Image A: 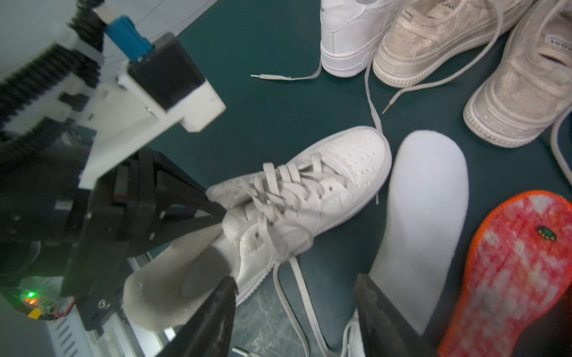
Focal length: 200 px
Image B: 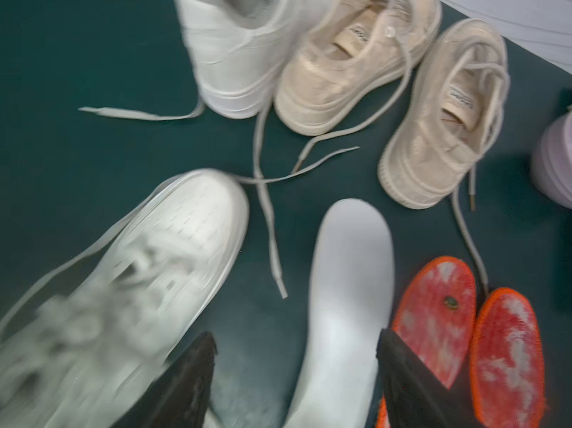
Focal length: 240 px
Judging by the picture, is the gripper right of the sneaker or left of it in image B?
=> left
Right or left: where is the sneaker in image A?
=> right
